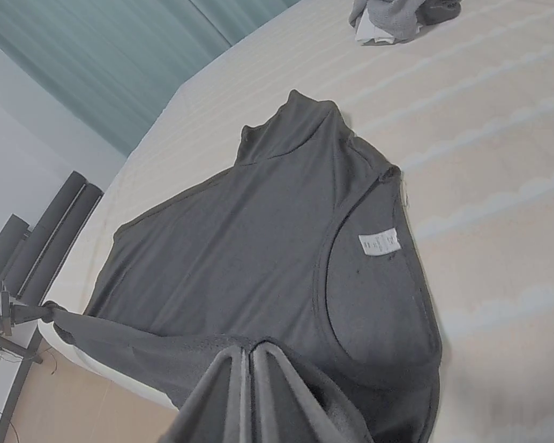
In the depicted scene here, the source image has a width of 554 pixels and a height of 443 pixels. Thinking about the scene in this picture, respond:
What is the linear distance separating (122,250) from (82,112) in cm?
236.8

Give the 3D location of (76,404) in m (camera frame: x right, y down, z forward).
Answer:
(-0.980, 0.959, 1.044)

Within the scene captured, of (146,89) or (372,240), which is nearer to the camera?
(372,240)

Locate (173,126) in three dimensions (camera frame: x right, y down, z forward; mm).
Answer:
(-383, -355, 956)

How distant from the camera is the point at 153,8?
134.7 centimetres

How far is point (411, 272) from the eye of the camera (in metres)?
0.20

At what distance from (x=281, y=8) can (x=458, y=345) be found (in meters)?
1.75

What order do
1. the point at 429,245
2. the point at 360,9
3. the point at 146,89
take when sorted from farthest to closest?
the point at 146,89 > the point at 360,9 > the point at 429,245

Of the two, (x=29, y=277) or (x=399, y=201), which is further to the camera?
(x=29, y=277)

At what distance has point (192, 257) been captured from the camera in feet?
1.22

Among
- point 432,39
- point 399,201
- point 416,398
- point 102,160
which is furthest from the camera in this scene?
point 102,160

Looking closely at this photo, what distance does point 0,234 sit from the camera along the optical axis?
4.957ft

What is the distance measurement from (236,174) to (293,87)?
0.23 metres

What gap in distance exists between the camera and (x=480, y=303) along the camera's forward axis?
0.16 meters

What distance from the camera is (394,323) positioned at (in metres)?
0.18

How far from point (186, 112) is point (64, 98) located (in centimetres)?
194.6

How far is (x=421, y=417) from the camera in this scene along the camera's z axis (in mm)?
139

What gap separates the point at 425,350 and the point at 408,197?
5.14 inches

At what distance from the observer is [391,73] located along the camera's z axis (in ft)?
1.15

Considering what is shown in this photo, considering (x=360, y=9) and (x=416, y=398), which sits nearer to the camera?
(x=416, y=398)

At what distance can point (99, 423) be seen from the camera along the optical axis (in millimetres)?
894

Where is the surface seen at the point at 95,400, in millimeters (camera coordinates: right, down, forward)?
(-811, 852, 997)

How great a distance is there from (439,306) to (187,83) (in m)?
1.72
